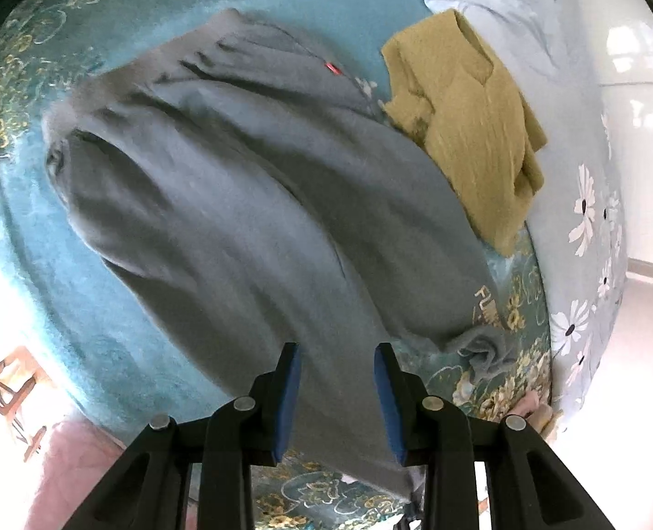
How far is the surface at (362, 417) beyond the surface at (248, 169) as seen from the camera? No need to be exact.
7cm.

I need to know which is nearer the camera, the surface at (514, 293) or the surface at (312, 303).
The surface at (312, 303).

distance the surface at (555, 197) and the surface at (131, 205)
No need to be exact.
61cm.

